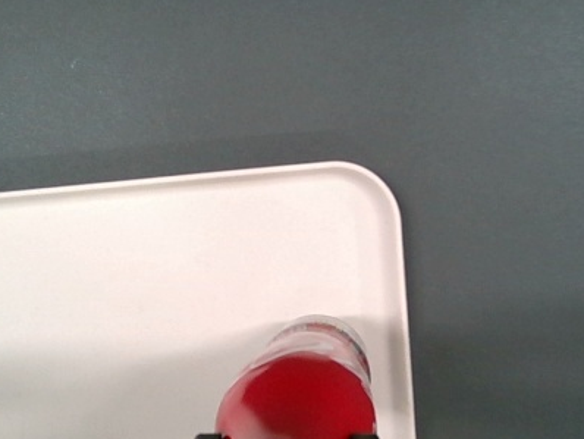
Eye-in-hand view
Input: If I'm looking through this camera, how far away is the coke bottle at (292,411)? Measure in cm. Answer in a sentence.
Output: That's 15.6 cm.
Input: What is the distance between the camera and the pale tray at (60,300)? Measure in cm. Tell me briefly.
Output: Maybe 32.5 cm.
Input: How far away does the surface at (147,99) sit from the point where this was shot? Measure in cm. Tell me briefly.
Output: Maybe 32.2 cm.
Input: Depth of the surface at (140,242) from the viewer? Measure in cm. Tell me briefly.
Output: Somewhere near 32.2 cm.
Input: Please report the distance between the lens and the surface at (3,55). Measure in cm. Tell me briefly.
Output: 32.5 cm, roughly.
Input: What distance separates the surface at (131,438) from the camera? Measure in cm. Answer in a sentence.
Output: It's about 32.5 cm away.
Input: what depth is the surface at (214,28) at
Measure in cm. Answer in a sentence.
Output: That's 31.9 cm.
